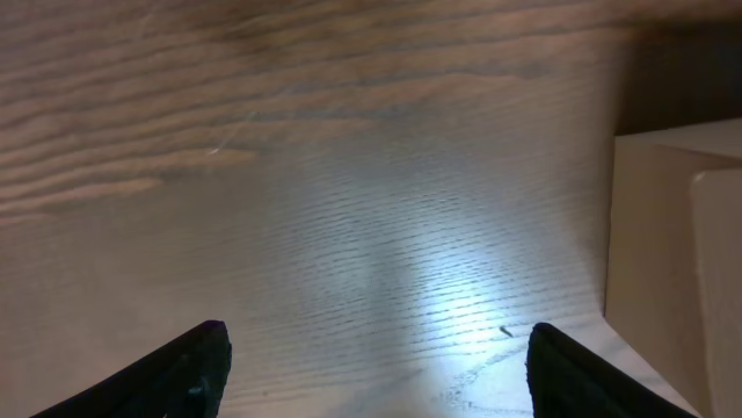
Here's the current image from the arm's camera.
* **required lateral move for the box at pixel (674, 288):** Right
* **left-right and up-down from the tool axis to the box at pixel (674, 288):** Right: 5.8 in, down: 1.7 in
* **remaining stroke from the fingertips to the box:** 3.0 in
